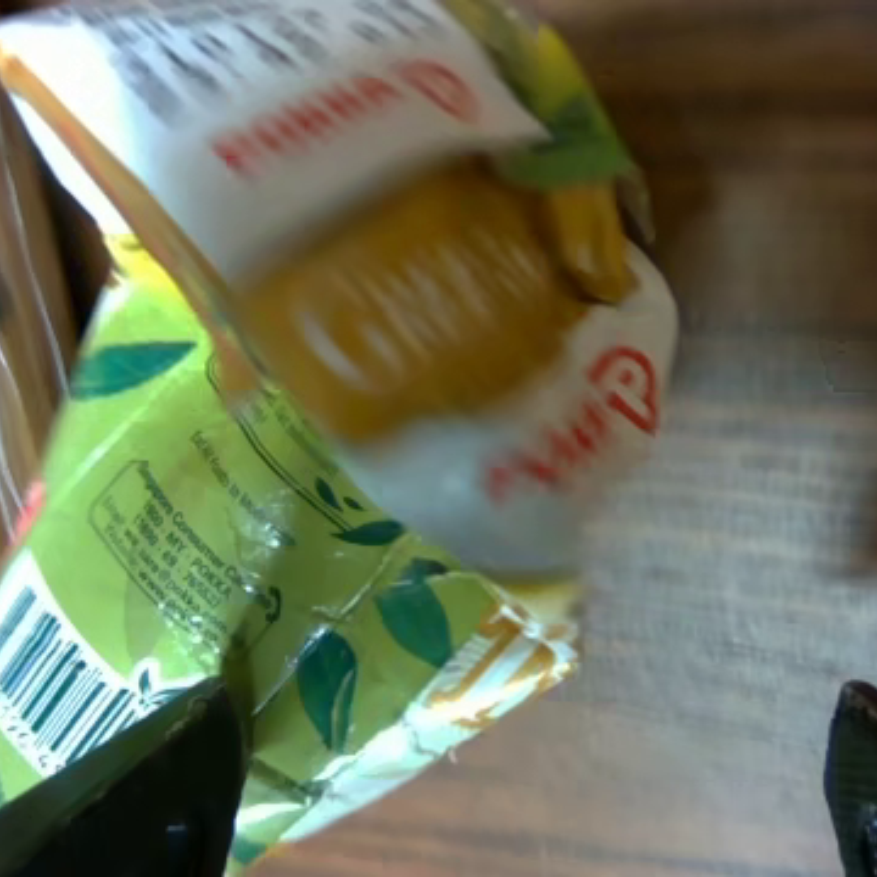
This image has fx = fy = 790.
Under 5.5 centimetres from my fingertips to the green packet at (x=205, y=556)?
yes
